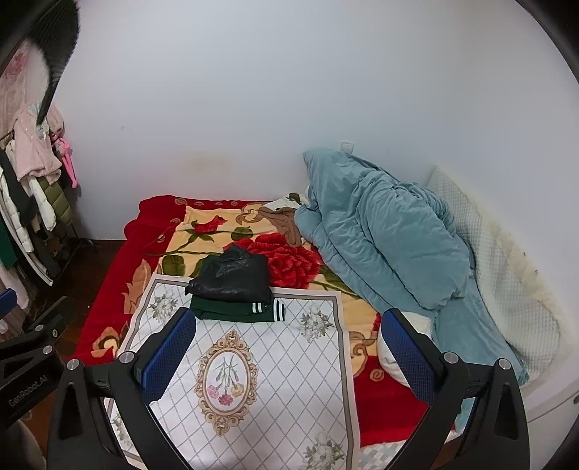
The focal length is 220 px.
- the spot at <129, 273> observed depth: 90.7 centimeters
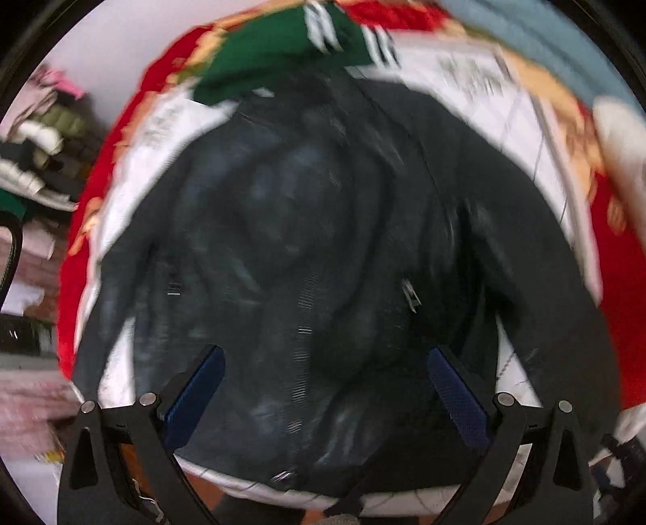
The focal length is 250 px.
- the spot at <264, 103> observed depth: 26.5 centimeters
